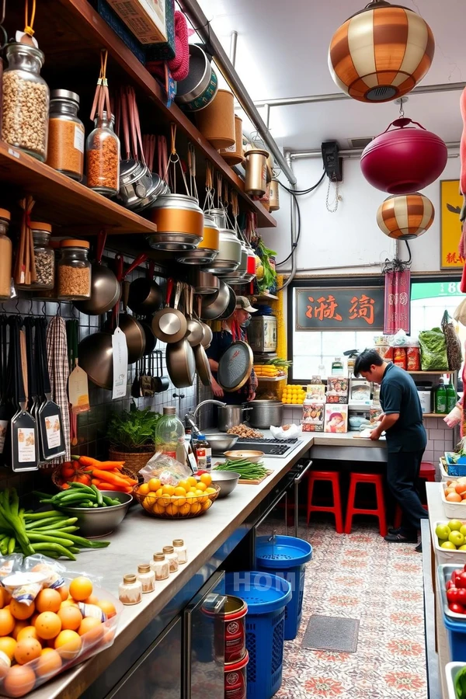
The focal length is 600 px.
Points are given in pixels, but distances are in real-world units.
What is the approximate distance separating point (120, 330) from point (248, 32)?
2.41m

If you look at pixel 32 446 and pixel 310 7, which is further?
pixel 310 7

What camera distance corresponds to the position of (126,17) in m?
2.13

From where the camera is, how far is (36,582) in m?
1.42

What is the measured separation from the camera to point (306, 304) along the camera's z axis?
21.7 ft

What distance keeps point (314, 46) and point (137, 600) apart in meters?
3.89

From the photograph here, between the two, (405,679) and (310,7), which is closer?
(405,679)

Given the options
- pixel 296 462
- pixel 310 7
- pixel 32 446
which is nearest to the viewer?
pixel 32 446

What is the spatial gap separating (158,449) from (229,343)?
2230 mm

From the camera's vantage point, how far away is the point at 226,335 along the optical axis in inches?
205

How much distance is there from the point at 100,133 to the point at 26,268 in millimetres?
582

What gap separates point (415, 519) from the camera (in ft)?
17.3

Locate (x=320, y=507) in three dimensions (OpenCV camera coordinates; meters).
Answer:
(0.83, 1.51, 5.72)

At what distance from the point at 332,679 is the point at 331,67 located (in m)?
2.95

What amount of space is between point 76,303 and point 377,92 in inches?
63.5

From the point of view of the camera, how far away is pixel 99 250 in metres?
2.67

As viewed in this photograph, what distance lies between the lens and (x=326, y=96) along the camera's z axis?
4.97m

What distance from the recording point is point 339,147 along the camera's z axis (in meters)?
6.34

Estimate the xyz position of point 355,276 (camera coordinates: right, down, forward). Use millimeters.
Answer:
(1311, -778, 6434)

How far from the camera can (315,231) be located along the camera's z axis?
6516 mm

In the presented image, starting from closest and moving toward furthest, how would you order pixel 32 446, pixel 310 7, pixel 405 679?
pixel 32 446, pixel 405 679, pixel 310 7

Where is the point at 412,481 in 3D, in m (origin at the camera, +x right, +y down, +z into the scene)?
(1.60, 1.17, 5.36)

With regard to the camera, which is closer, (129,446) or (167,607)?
(167,607)
